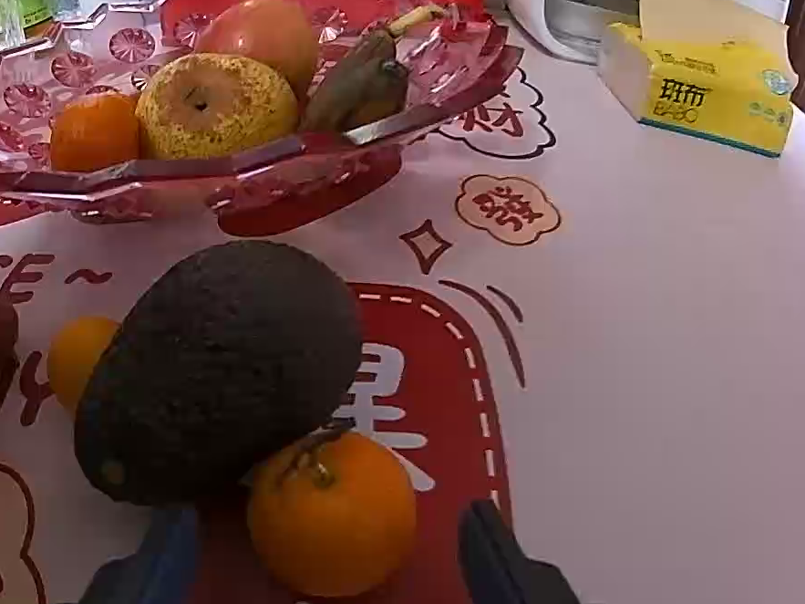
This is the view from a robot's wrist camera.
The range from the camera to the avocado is 4.8 in.
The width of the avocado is 2.0 in.
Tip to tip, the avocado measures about 3.1 in.
